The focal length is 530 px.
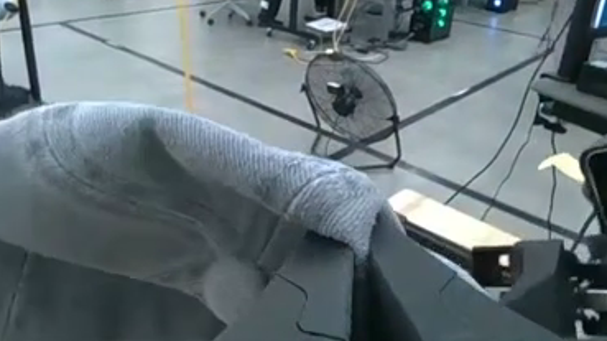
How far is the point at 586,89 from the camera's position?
1.003 metres

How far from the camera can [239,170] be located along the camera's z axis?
110 millimetres

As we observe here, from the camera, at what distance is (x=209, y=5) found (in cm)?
559.5

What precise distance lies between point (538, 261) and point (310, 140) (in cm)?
289.6

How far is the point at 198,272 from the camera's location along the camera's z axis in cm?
13.4

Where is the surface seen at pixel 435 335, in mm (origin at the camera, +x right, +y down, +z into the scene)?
(15, 18, 61)

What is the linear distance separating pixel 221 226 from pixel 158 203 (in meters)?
0.017

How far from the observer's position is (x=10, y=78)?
321.6cm

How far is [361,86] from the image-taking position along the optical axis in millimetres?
2760

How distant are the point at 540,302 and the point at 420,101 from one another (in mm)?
3638

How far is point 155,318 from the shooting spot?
0.146 meters

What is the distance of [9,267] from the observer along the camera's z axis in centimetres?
14.8

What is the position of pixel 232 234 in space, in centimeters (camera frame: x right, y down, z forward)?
(-1.6, 1.4, 12.3)

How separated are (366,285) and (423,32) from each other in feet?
17.855

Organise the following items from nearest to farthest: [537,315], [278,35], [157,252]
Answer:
1. [157,252]
2. [537,315]
3. [278,35]

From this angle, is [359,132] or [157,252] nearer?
[157,252]

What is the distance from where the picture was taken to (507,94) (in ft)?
13.165

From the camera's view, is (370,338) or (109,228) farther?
(109,228)

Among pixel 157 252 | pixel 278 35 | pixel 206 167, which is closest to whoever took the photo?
pixel 206 167

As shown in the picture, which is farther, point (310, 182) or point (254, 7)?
point (254, 7)

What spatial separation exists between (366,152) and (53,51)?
8.991ft

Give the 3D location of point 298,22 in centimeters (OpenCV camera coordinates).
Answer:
(-5.1, -144.1, 508.7)

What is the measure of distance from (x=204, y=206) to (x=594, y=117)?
1.015 metres
